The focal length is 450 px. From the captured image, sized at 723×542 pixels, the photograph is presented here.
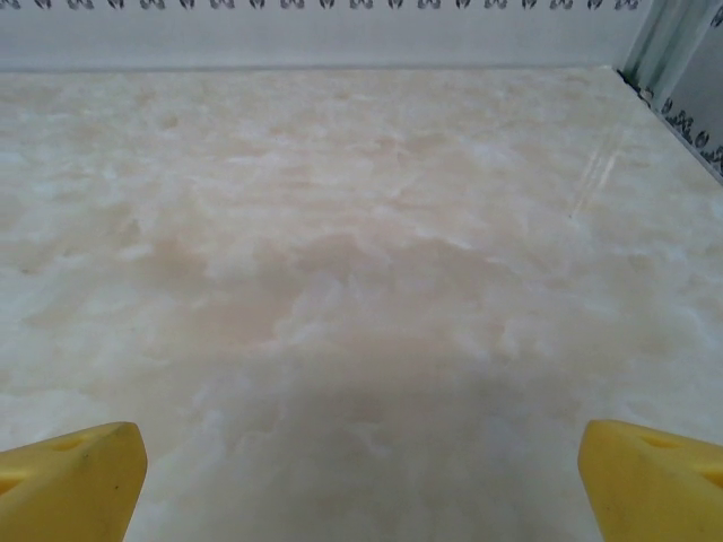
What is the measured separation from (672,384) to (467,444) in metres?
0.10

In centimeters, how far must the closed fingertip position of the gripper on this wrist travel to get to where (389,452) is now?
8.5

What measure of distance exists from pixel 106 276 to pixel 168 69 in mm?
249

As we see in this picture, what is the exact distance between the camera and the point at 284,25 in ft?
1.24

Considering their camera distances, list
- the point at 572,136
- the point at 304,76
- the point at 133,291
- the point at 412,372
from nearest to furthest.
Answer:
the point at 412,372
the point at 133,291
the point at 572,136
the point at 304,76

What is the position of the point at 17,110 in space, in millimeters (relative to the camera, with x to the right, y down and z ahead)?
(-256, -123, 327)

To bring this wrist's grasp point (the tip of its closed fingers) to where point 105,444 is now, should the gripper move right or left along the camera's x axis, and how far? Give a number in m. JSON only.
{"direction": "left", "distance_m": 0.047}

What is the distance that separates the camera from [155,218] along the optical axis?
0.825 feet

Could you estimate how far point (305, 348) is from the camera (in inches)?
7.89

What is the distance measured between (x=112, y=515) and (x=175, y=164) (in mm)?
247

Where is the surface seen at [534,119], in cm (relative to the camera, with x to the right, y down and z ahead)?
(13.3, -12.1, 33.9)

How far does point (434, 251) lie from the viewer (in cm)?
23.8

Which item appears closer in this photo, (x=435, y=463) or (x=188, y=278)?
(x=435, y=463)

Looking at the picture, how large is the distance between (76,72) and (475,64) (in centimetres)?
35.2

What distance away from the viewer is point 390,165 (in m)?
0.29

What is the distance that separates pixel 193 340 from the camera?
0.662 feet

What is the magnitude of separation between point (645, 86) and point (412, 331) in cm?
40.3

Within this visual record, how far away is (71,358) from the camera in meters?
0.19

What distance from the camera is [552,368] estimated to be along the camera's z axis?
19.6cm

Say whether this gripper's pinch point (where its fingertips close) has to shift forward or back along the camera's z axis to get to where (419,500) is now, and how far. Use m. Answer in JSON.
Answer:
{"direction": "forward", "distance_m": 0.067}

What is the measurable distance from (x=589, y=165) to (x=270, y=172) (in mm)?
214

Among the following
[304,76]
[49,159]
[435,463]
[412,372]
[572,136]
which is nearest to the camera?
[435,463]

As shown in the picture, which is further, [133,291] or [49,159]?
[49,159]

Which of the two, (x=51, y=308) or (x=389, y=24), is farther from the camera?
(x=389, y=24)

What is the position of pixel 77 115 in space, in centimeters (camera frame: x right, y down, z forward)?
(-21.0, -11.8, 32.5)

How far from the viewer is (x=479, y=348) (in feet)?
0.66

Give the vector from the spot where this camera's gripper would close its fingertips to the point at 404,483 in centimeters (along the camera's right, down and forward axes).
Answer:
(1.5, 4.2, 7.0)
